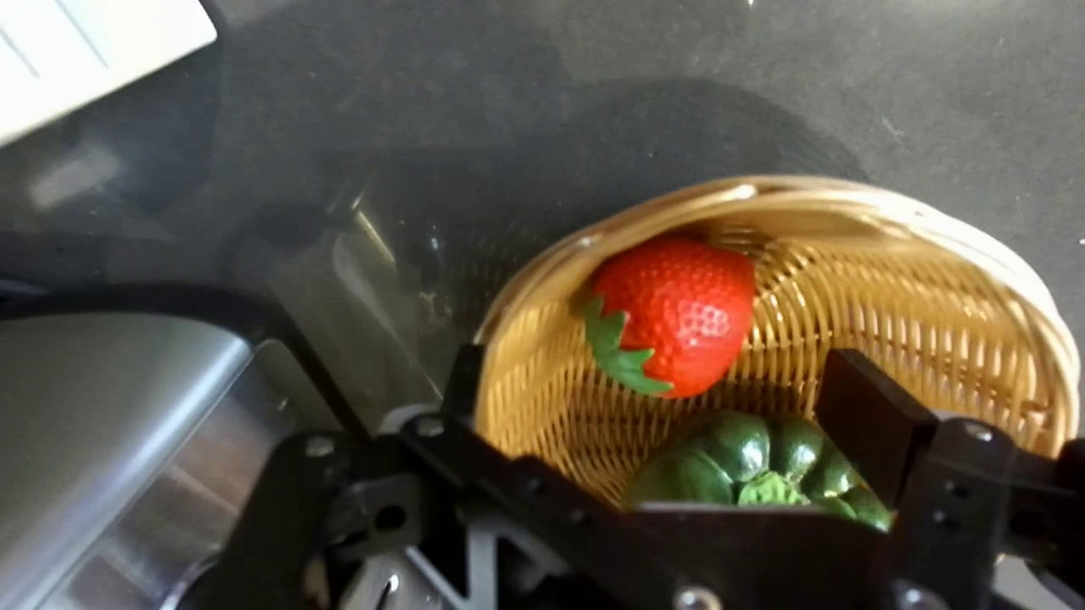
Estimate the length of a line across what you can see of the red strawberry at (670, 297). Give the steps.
Real size ≈ 4.5 cm
Endpoints: (643, 393), (688, 236)
Apparent size = √((688 - 643)² + (393 - 236)²) = 163 px
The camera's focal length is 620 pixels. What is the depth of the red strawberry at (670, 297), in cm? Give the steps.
Depth = focal length · real size / apparent size = 620 · 4.5 / 163 = 17.1 cm
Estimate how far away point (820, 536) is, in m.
0.091
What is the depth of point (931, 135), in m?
0.170
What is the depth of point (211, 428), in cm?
18.0
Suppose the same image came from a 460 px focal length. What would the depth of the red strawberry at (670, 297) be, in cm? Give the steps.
Depth = focal length · real size / apparent size = 460 · 4.5 / 163 = 12.7 cm
